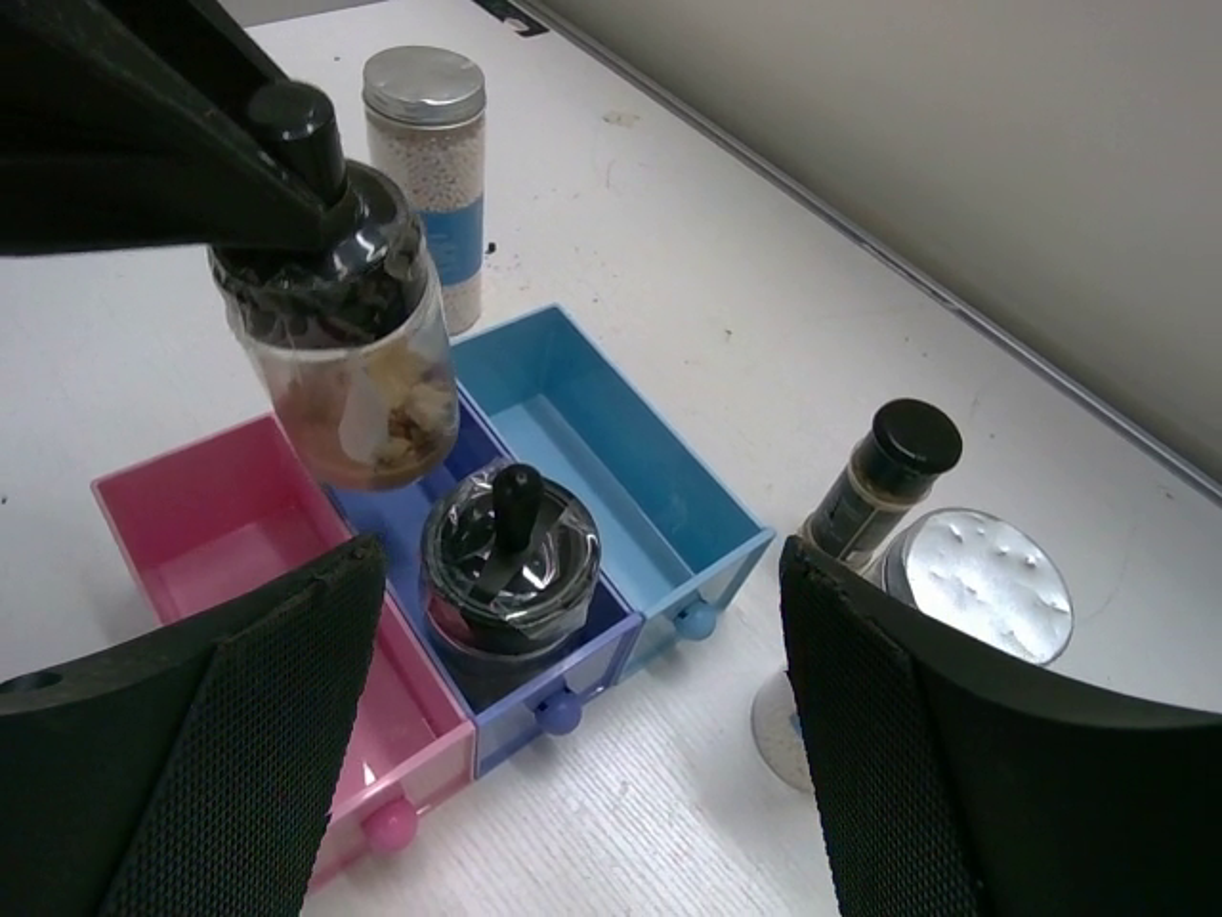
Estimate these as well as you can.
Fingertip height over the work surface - 208 millimetres
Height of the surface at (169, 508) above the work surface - 39 millimetres
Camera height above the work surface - 338 millimetres
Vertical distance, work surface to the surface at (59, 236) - 215 millimetres
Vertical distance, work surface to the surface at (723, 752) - 0 millimetres
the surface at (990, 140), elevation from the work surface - 92 millimetres
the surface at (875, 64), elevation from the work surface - 95 millimetres
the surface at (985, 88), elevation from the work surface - 119 millimetres
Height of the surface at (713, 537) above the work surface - 41 millimetres
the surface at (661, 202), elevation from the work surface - 0 millimetres
